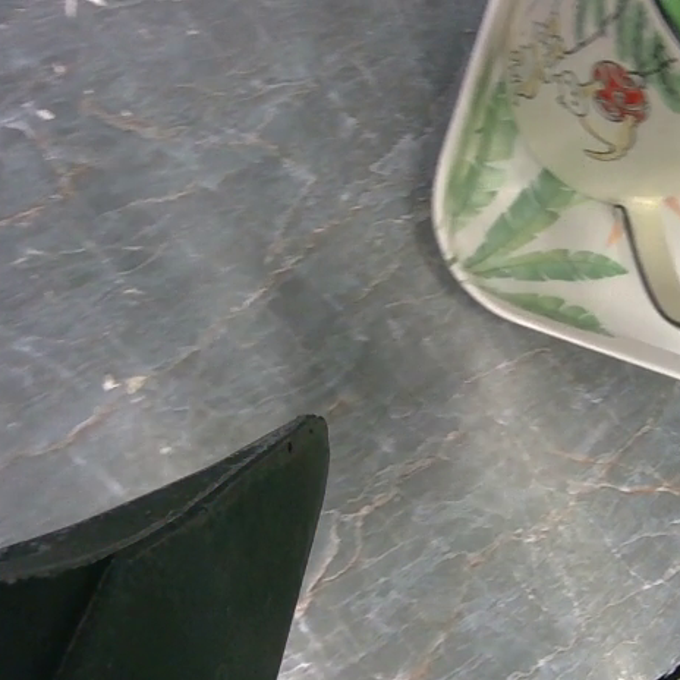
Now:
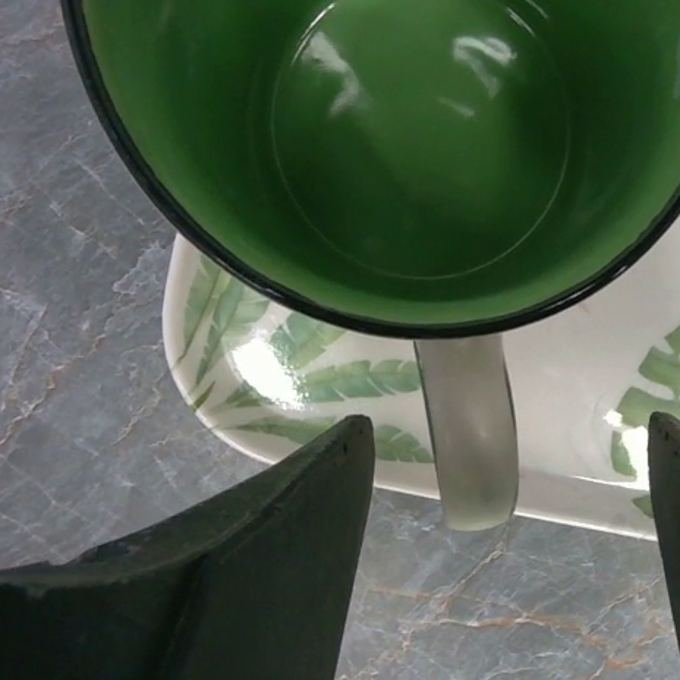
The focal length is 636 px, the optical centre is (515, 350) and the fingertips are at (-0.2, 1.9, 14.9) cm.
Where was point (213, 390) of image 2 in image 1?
[457, 255]
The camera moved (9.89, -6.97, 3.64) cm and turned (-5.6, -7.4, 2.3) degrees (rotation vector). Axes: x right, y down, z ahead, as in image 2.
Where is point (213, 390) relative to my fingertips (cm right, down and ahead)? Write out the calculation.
In image 1: (457, 255)
Lens distortion: small
With the camera's turn undone = (457, 255) rotated by (5.6, 7.4, -2.3) degrees = (534, 192)
Shift in x = 534 − 213 = 321 px
Pixels from centre = 534 − 515 = 19 px
Depth = (focal length × move right − pixels from centre × move ahead) / shift = (636 × 9.89 − 19 × 3.64) / 321 = (6290.04 − 69.16) / 321 = 6220.88 / 321 = 19.4 cm
Right of the camera = (x − centre x) × depth / focal length = (213 − 515) × 19.4 / 636 = -9.2 cm
Down from the camera = (y − centre y) × depth / focal length = (390 − 350) × 19.4 / 636 = 1.2 cm
Offset = (right, down, depth) − fingertips = (-9.2, 1.2, 19.4) − (-0.2, 1.9, 14.9) = (-9.0, -0.7, 4.5) cm
If I closed now, would that point be between the fingertips? no
